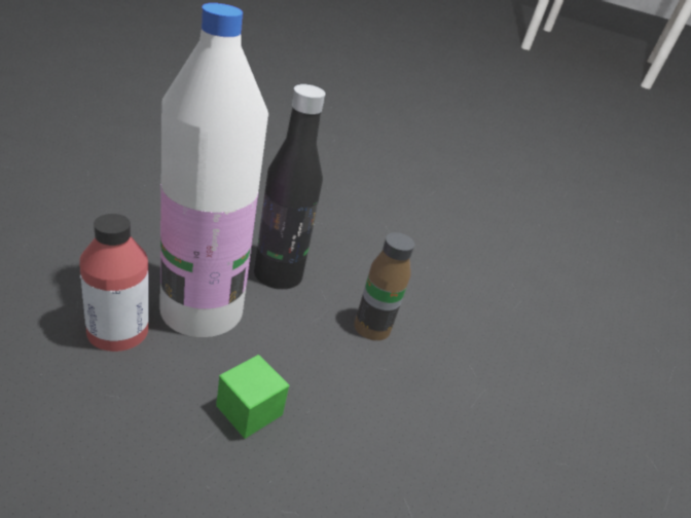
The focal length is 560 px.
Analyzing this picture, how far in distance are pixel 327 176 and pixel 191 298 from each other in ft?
1.362

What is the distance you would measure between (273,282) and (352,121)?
21.21 inches

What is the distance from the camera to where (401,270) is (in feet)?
1.881

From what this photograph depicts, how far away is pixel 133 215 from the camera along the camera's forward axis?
0.716m

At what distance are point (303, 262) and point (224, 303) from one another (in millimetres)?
127

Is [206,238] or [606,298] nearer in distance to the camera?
[206,238]

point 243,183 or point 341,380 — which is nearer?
point 243,183

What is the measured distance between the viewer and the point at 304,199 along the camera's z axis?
591 mm

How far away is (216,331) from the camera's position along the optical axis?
22.77 inches

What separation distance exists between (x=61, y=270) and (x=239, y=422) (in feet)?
0.927

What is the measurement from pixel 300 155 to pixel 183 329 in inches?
8.41

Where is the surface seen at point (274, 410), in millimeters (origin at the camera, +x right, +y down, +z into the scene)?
(-64, 136, 502)

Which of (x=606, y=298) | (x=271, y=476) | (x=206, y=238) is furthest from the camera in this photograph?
(x=606, y=298)

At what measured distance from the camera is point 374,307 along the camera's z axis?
0.598 metres

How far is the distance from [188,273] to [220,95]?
17.6 centimetres

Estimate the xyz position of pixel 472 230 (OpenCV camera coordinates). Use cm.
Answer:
(19.1, -4.3, 85.8)

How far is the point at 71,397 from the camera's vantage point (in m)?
0.489

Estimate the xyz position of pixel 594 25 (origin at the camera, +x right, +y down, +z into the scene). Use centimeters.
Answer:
(104.7, -98.5, 241.1)

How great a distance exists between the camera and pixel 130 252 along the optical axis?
1.618ft

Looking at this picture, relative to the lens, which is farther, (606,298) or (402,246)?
(606,298)

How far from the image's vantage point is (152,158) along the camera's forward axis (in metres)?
0.836

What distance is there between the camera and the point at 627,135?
4.443 ft

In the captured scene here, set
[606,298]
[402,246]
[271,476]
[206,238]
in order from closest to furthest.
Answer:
[271,476] < [206,238] < [402,246] < [606,298]
